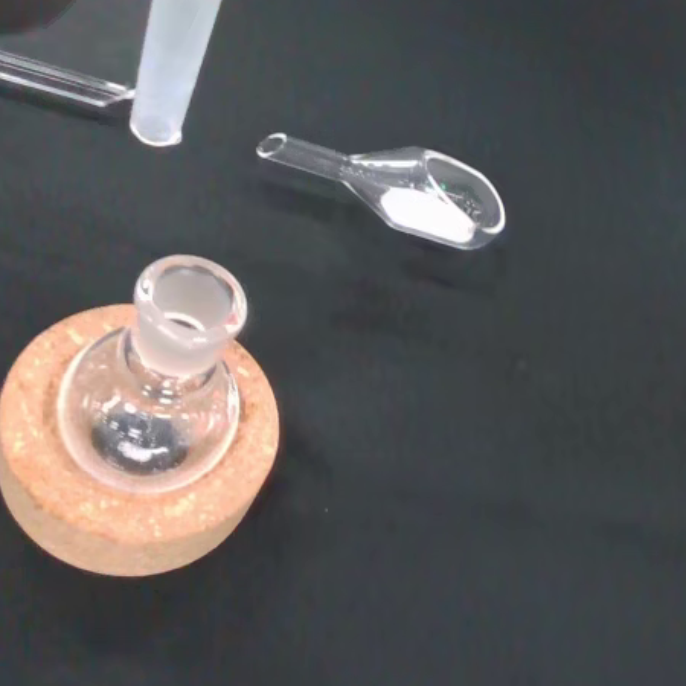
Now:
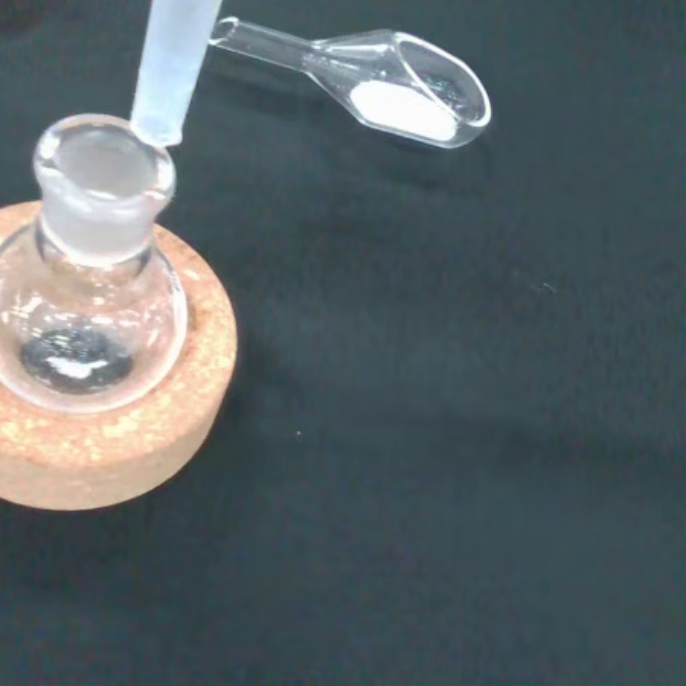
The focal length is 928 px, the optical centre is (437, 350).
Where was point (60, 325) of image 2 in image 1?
[134, 419]
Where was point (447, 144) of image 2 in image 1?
[464, 245]
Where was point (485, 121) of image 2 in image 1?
[500, 227]
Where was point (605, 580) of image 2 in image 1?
[594, 651]
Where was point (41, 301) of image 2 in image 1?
[121, 399]
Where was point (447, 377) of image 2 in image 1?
[458, 460]
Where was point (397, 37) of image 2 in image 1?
[426, 154]
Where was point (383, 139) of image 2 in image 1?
[407, 239]
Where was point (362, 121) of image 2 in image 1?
[390, 224]
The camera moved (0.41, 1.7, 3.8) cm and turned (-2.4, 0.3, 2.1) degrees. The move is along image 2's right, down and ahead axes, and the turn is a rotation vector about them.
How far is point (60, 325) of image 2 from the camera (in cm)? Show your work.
Match in image 1: (134, 419)
Lens distortion: small
Corrected for the turn = (134, 419) rotated by (2.4, -0.3, -2.1) degrees = (131, 391)
Parallax in x = 131 − 60 = 71 px
Pixels from centre = 131 − 437 = -306 px
Depth = (focal length × move right − pixels from centre × move ahead) ÷ parallax = (928 × 0.41 − (-306) × 3.8) ÷ 71 = (380.48 − (-1162.8)) ÷ 71 = 1543.28 ÷ 71 = 21.7 cm
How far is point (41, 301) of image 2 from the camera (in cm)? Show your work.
Match in image 1: (121, 399)
Lens distortion: small
Corrected for the turn = (121, 399) rotated by (2.4, -0.3, -2.1) degrees = (117, 372)
Parallax in x = 117 − 41 = 76 px
Pixels from centre = 117 − 437 = -320 px
Depth = (focal length × move right − pixels from centre × move ahead) ÷ parallax = (928 × 0.41 − (-320) × 3.8) ÷ 76 = (380.48 − (-1216)) ÷ 76 = 1596.48 ÷ 76 = 21.0 cm
